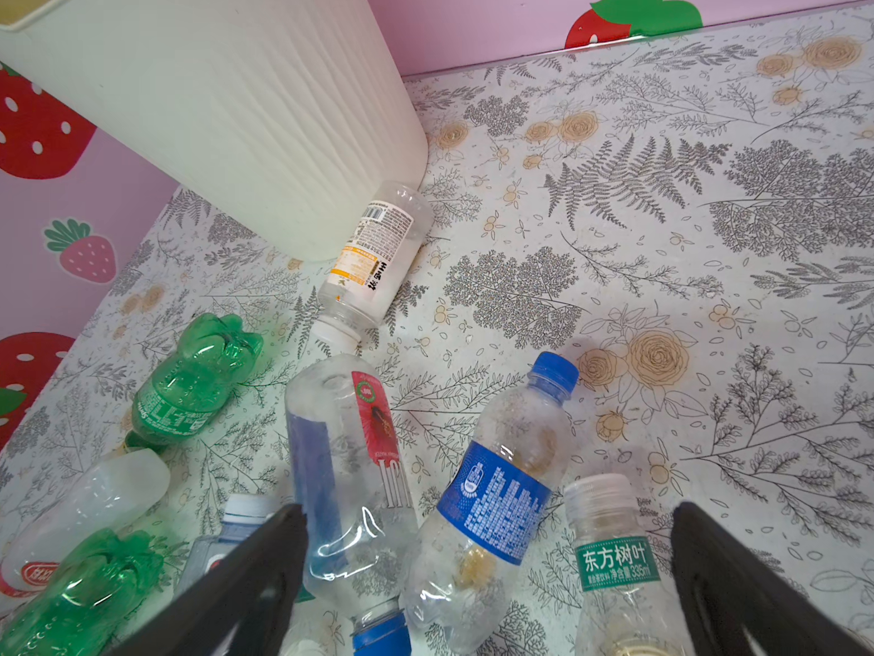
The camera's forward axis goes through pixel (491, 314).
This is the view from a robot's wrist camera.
Query: To reach the white-capped bottle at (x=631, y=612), what x, y, z offset in centimetres should be added to the fingertip position? Axes are the camera's: x right, y down, z forward.
Result: 6.8, 8.2, 8.3
Query: What are the camera-frame x, y, z coordinates of the red-lettered label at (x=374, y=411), in centimetres? The axes are x right, y down, z forward.
Result: -8.1, 6.5, 26.7
